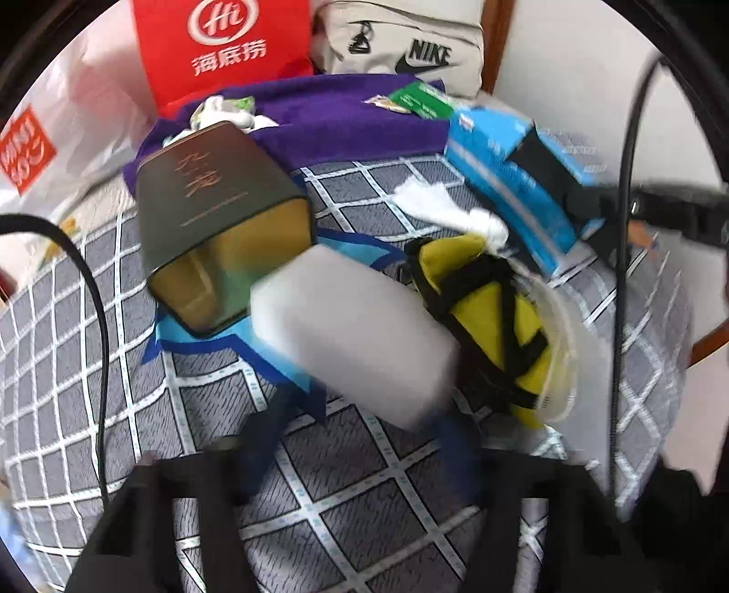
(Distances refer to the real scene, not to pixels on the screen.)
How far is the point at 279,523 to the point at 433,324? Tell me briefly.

approx 108 millimetres

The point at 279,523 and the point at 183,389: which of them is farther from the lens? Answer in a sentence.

The point at 183,389, it's more distant.

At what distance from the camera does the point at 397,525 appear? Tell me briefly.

Close to 98 millimetres.

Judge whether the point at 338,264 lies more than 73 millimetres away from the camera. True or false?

true

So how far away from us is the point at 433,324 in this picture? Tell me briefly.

Close to 106 millimetres.

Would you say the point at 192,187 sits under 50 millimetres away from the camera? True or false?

false

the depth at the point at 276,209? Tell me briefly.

103 millimetres from the camera.

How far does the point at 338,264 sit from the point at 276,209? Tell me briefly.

Around 35 millimetres, point to point.

